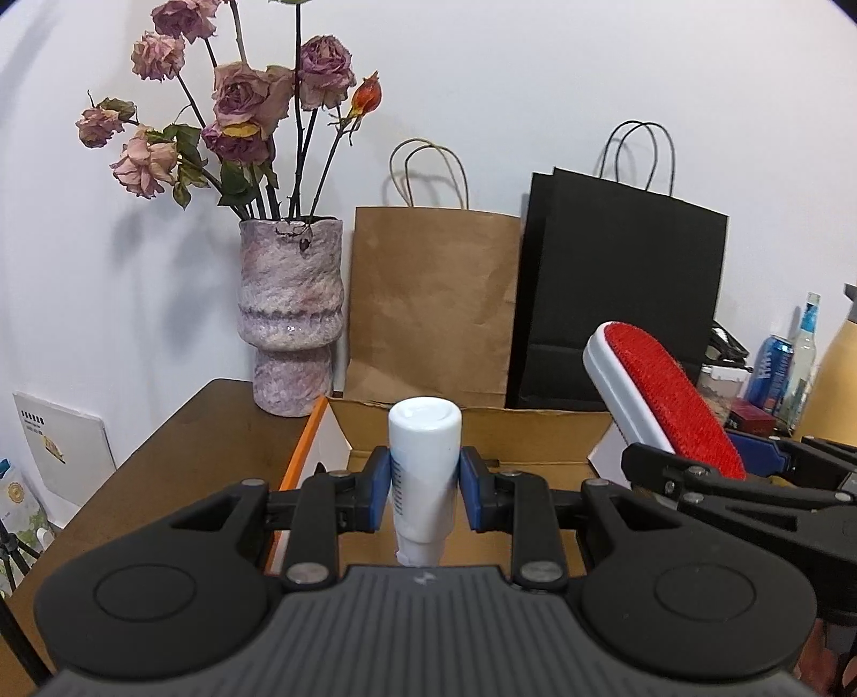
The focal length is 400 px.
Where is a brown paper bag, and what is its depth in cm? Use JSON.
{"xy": [433, 274], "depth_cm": 46.1}
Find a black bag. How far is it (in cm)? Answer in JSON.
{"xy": [605, 250], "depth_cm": 40.3}
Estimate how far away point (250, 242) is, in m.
0.394
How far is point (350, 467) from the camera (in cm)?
39.0
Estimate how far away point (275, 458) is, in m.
0.396
